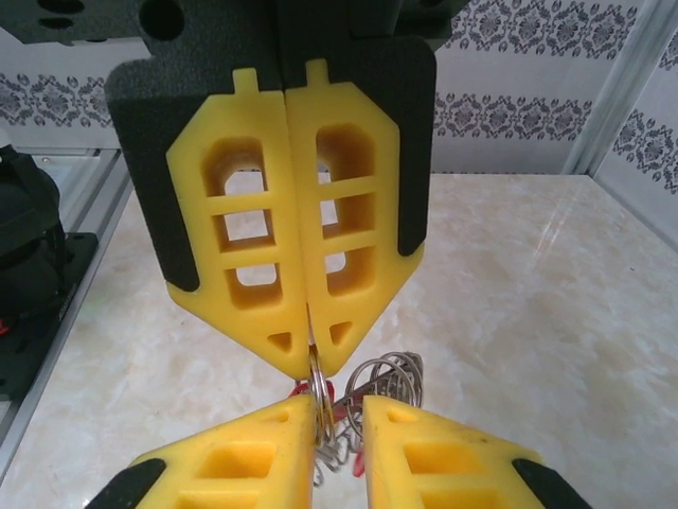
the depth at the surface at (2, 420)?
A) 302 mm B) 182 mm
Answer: A)
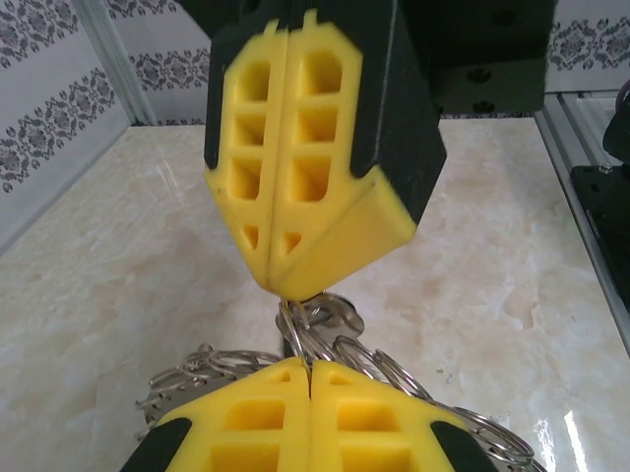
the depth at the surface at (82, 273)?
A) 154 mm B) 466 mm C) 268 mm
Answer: B)
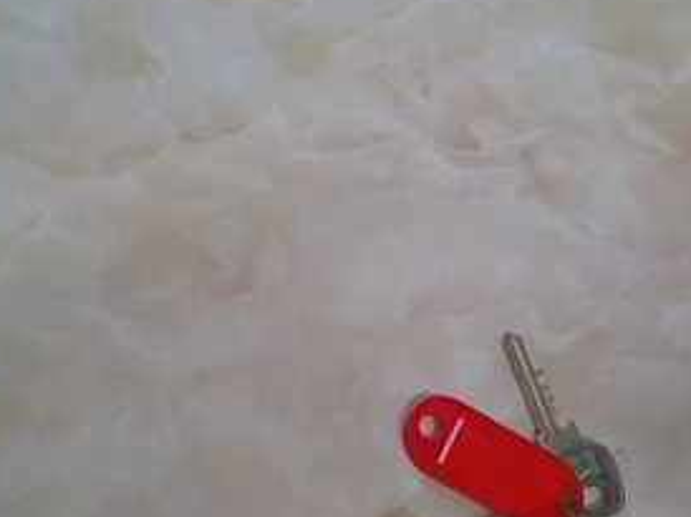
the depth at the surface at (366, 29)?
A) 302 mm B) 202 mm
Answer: A)
